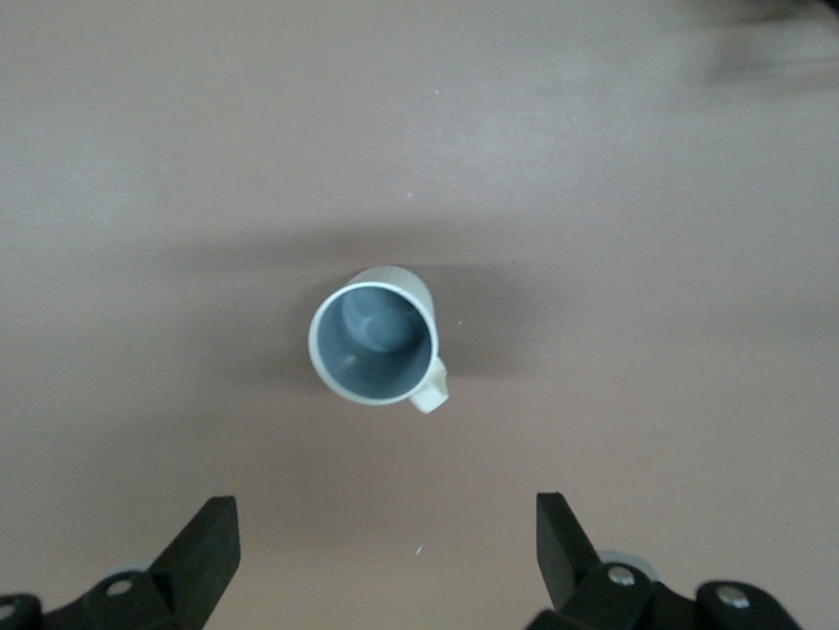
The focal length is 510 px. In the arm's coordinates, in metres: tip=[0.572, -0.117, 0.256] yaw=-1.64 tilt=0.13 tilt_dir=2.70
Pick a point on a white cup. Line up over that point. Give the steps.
White cup: at (374, 341)
Spot straight below the gripper: (421, 316)
Offset right in the image ≈ -0.040 m
Offset up in the image ≈ -0.022 m
Image right, in the arm's axes = (cos(yaw), sin(yaw)) = (cos(-1.64), sin(-1.64)) = (-0.069, -0.998)
Image up, in the arm's axes = (-sin(yaw), cos(yaw)) = (0.998, -0.069)
Move = offset right * image right + offset up * image up = -0.040 * (-0.069, -0.998) + (-0.022) * (0.998, -0.069) = (-0.019, 0.041) m
Target = tip + move = (0.572, -0.117) + (-0.019, 0.041) = (0.553, -0.076) m
Distance to move = sqrt((-0.019)^2 + 0.041^2) = 0.045 m
Lined up already (within 0.02 m)? 0.045 >= 0.02, so no
